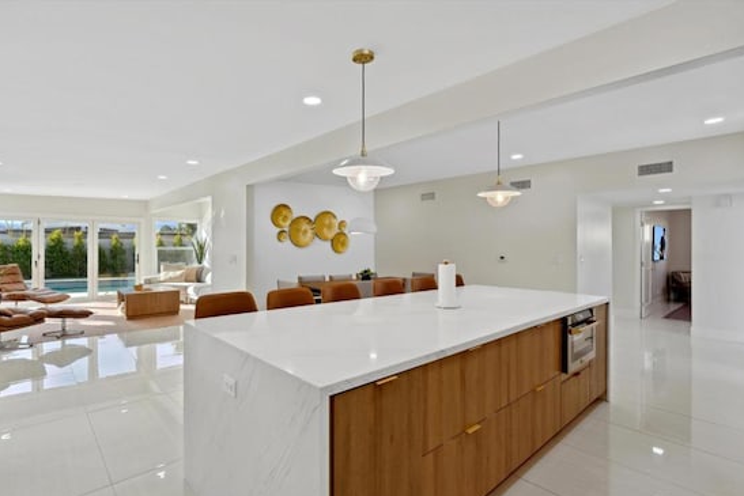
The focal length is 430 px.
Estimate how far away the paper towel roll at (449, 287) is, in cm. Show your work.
Endpoints: (447, 260), (448, 308)
True span ≈ 32.6 cm
Apparent span = √((448 − 447)² + (308 − 260)²) = 48 px
Depth = focal length × true span ÷ apparent span = 430 × 32.6 ÷ 48 = 292.0 cm
